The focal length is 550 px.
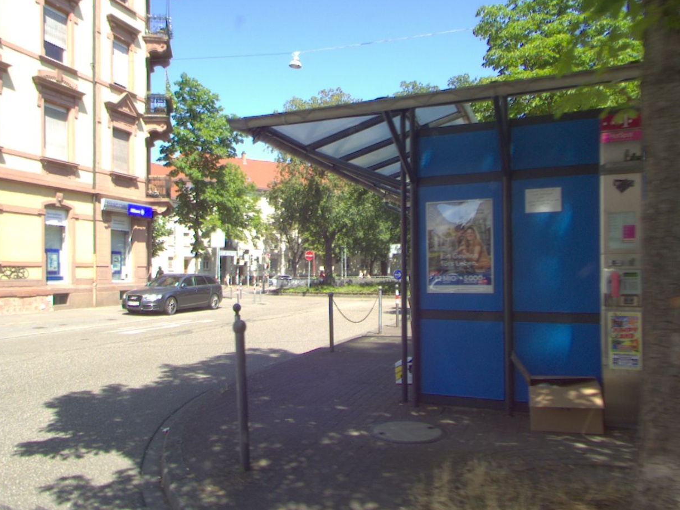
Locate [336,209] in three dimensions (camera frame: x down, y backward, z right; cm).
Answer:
(-261, -3337, -25)

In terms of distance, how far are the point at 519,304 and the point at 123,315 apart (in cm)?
1620

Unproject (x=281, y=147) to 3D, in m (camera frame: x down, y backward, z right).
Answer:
(-1.05, -5.57, -0.61)

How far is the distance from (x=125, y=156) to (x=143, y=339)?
14228 mm

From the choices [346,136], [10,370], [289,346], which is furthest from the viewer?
[289,346]

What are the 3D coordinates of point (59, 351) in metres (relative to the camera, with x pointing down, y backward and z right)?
(1.73, -9.69, -5.22)

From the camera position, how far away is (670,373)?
14.4ft

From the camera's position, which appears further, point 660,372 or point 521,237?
point 521,237

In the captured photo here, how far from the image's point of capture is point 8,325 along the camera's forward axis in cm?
1475

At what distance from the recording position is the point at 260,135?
4.91 meters

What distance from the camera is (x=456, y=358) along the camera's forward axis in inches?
214

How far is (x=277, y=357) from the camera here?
9740mm

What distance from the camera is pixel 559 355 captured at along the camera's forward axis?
5152 millimetres

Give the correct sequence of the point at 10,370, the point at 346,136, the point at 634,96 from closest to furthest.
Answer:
the point at 634,96 < the point at 346,136 < the point at 10,370

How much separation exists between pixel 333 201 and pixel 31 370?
25895 millimetres

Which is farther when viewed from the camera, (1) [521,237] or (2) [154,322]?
(2) [154,322]

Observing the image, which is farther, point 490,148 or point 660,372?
point 490,148

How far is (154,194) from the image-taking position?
24699mm

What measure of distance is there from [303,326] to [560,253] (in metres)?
10.2

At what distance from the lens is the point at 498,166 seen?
535 centimetres

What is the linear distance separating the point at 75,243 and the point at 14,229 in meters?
2.72

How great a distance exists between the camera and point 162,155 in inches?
1161

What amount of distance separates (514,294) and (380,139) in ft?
7.79
